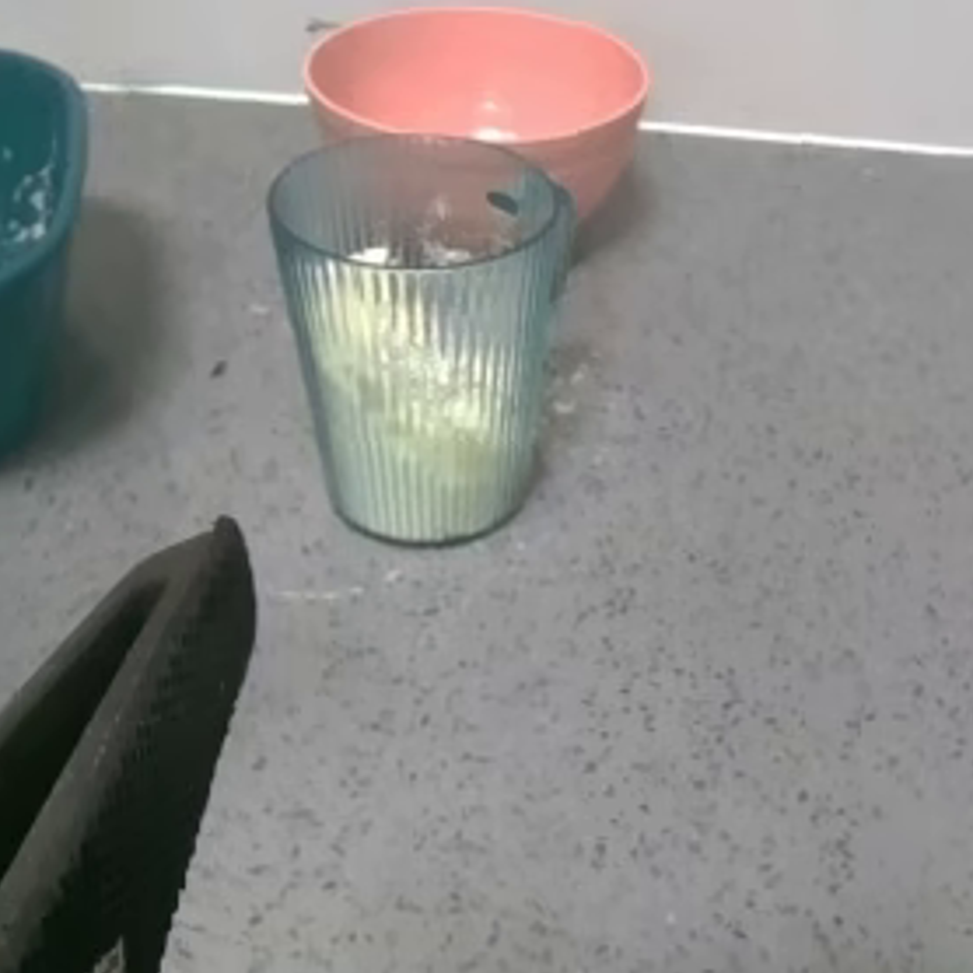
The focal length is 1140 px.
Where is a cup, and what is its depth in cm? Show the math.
Location: (425, 222)
Endpoints: (421, 138), (421, 544)
Span in pixels = 544 - 138 = 406 px
Real span ~ 13.3 cm
Depth = focal length * real span / span in pixels = 1140 * 13.3 / 406 = 37.3 cm
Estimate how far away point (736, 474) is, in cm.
42.1
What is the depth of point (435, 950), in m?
0.285
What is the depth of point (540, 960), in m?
0.285
